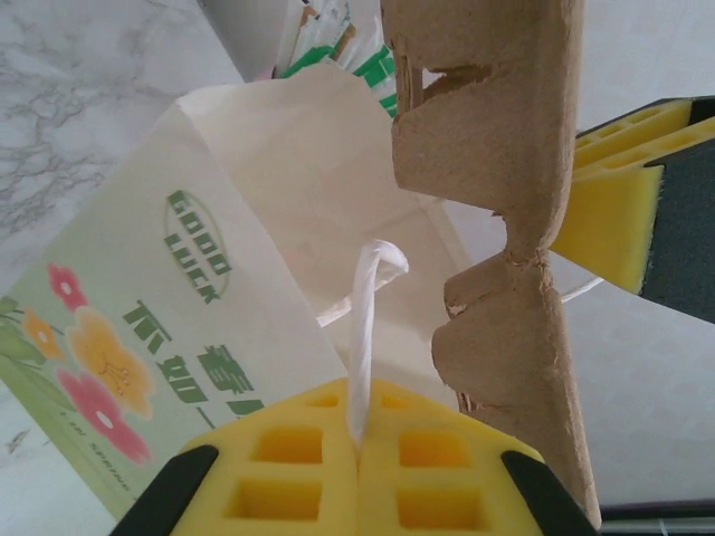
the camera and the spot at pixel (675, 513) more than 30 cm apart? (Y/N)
Y
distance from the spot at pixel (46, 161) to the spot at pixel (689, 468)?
84.5 cm
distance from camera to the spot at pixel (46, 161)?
34.2 cm
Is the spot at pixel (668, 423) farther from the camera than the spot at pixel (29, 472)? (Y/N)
Y
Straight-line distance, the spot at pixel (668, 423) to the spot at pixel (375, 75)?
60.9 cm
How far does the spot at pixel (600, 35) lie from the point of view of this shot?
46.0 cm
